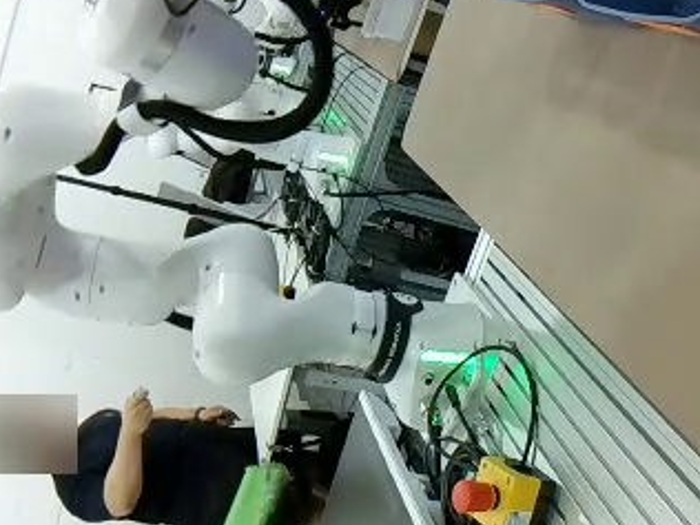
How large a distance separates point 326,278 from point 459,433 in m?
1.19

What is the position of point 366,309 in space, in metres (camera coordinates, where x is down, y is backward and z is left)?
(0.061, -1.060, -0.021)

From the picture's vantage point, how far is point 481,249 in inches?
46.33

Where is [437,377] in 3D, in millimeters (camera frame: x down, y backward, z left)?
(153, -1051, -114)

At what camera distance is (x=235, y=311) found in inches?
38.01

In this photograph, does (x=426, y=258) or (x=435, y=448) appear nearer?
(x=435, y=448)

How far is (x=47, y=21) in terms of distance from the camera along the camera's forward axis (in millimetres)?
3889

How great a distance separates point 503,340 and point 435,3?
4.028 feet

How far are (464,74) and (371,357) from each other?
15.50 inches

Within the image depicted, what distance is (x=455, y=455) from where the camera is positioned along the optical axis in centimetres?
100.4

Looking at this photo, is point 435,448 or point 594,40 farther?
point 435,448

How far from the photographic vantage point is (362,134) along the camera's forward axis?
7.058 ft

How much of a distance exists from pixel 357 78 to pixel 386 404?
53.42 inches

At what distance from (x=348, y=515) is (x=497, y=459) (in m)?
0.45

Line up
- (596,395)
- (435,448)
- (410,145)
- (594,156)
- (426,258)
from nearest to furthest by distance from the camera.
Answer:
1. (594,156)
2. (596,395)
3. (435,448)
4. (410,145)
5. (426,258)

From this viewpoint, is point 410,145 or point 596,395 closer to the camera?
point 596,395

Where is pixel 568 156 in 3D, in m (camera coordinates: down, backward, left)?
(-0.097, -0.701, -0.196)

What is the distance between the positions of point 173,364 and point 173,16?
398.5cm

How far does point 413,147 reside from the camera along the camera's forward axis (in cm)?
115.7

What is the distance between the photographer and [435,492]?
1.05m

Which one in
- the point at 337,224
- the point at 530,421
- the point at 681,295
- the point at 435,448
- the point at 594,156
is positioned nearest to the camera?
the point at 681,295

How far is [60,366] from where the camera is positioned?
4038 millimetres

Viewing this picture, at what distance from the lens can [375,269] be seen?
2.59 metres
